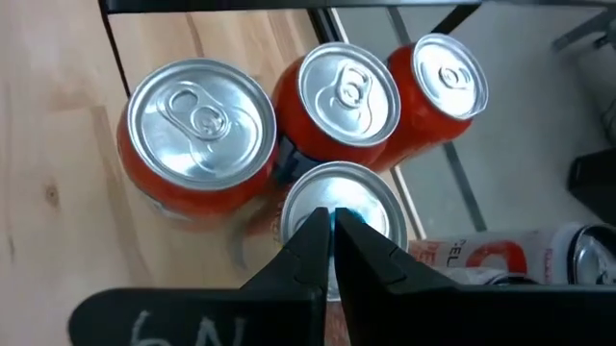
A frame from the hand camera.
Which of point (489, 197) and point (157, 249) is at the greater distance from the camera? Tell me briefly. -> Point (489, 197), it's more distant.
What margin of depth does point (118, 86) have over point (228, 77)? I need it in mm. Tell me briefly. -> Point (118, 86) is 144 millimetres farther back.
What depth does the camera see point (289, 208) at? I need it in mm. Tell me briefly. -> It's roughly 112 millimetres from the lens.
Tell me the distance between the camera and point (598, 209). I need it in mm. Tell me briefly. -> Point (598, 209) sits about 1806 millimetres away.
What's the distance to point (567, 56) from the camera position? I need it in mm. Tell me briefly. -> Depth: 2175 millimetres.
